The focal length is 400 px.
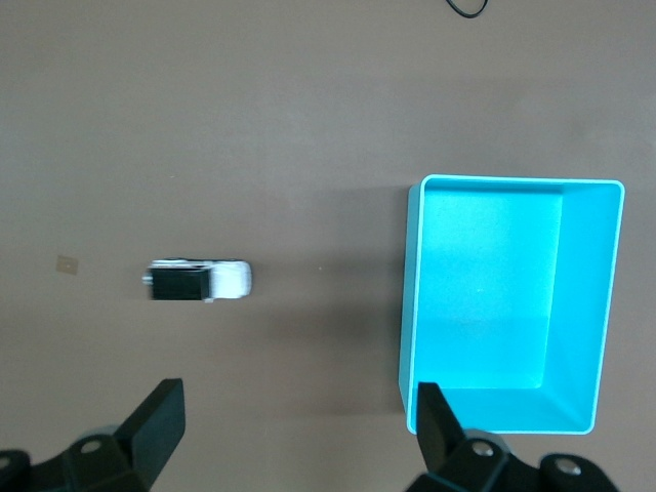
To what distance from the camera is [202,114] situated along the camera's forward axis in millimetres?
532

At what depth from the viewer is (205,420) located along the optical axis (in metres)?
0.590

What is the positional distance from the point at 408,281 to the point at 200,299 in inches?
10.33

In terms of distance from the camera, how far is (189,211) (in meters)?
0.548

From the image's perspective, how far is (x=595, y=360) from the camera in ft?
1.619

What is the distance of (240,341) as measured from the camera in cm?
57.5

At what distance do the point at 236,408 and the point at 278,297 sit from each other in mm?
182

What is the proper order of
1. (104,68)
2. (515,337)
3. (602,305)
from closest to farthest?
(602,305), (104,68), (515,337)

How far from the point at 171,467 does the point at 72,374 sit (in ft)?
0.668

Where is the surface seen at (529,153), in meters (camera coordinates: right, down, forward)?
(0.278, -0.132, 0.551)

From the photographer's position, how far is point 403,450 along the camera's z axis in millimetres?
605

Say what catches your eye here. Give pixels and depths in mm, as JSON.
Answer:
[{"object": "bin", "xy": [410, 297], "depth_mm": 499}, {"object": "jeep toy", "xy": [199, 280], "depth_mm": 459}]

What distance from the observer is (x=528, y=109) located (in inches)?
21.39

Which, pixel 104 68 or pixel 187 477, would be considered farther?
pixel 187 477

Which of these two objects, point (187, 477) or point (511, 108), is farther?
point (187, 477)

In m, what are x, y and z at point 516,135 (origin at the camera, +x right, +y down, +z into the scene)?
(0.258, -0.155, 0.548)

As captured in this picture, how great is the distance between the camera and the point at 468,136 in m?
0.546

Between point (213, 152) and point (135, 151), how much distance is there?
0.347 feet
